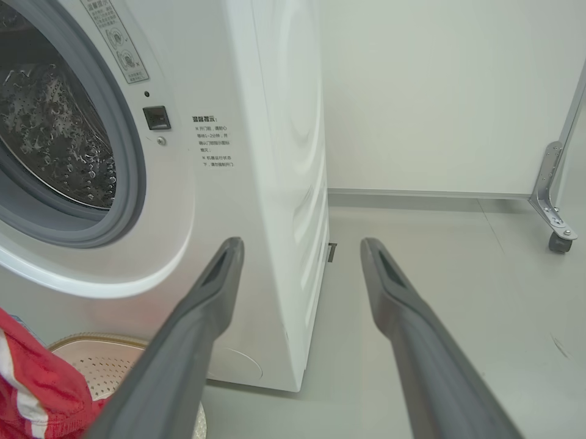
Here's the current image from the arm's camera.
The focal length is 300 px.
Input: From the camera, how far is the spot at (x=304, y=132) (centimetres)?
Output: around 47.6 cm
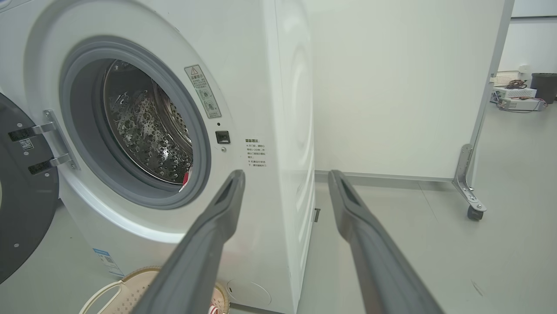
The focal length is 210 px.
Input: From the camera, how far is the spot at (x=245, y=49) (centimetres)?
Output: around 26.4 cm
